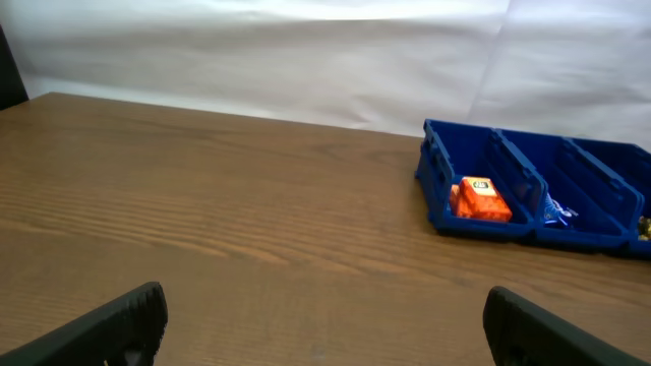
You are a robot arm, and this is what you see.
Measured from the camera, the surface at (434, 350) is 26.0 cm away.
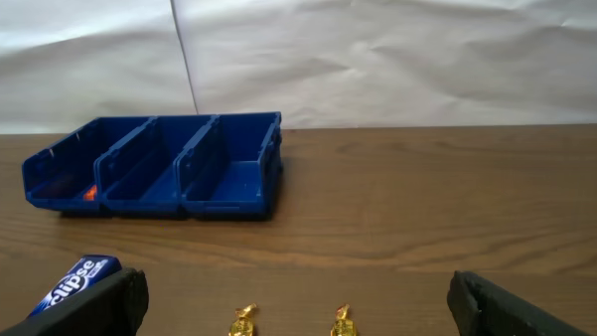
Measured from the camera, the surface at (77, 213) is 42.5 cm away.
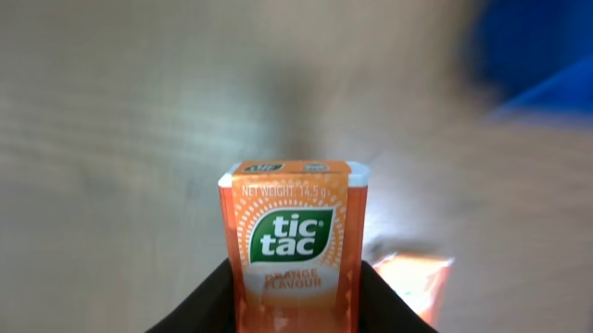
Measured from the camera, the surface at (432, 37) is 17.7 cm away.
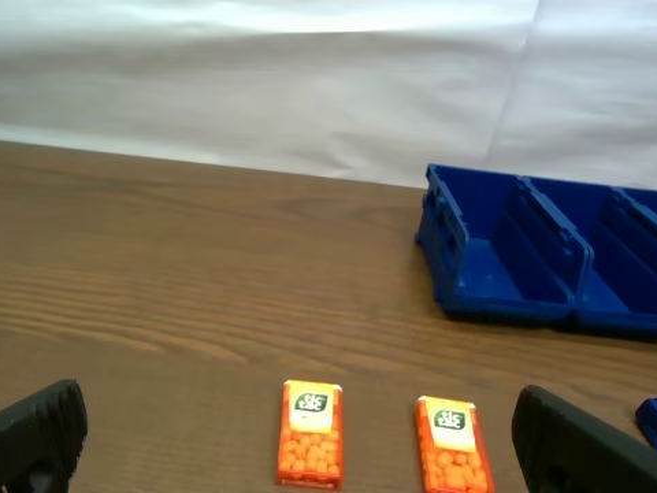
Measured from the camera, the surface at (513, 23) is 50.5 cm away.
